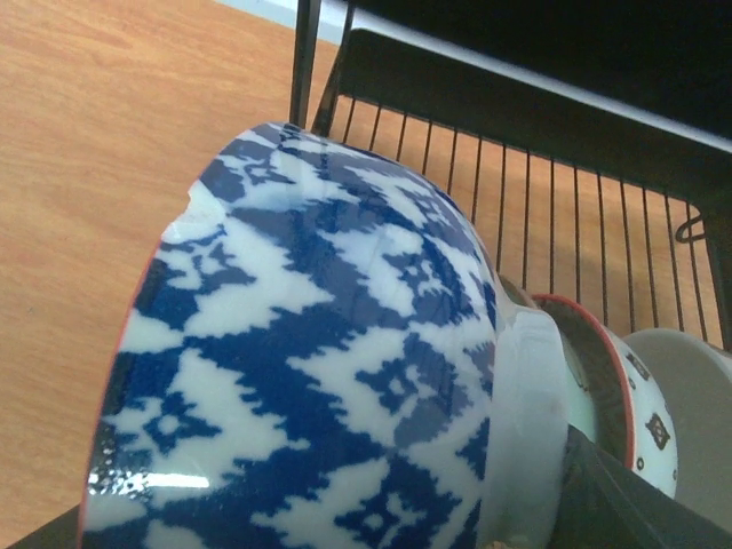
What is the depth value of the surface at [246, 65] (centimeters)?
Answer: 31.1 centimeters.
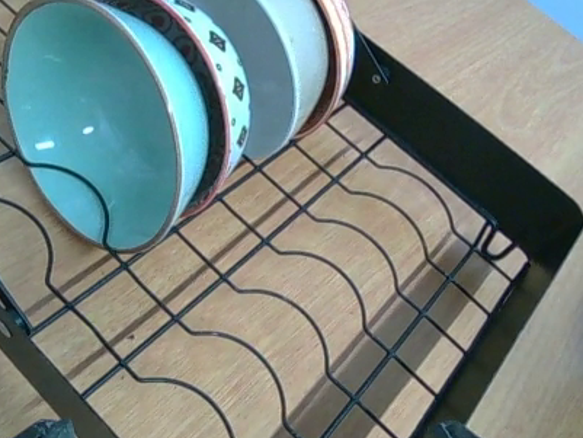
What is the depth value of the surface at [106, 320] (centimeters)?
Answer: 28.2 centimeters.
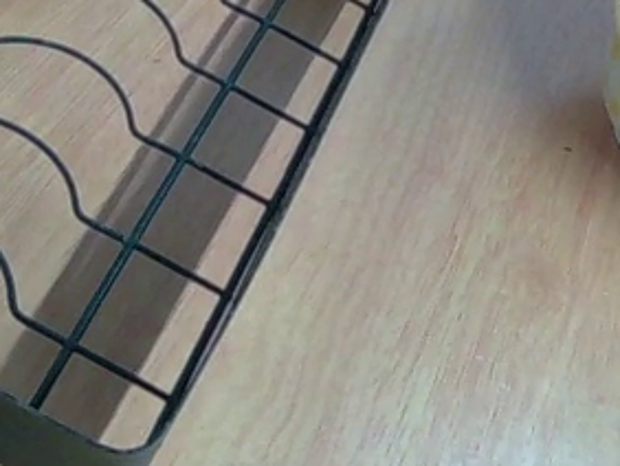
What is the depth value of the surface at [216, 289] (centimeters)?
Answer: 27.1 centimeters.
